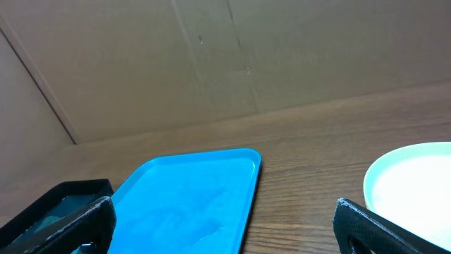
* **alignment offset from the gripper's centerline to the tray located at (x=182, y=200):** Left 7.5 centimeters, down 21.5 centimeters
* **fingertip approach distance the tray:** 24.1 centimeters
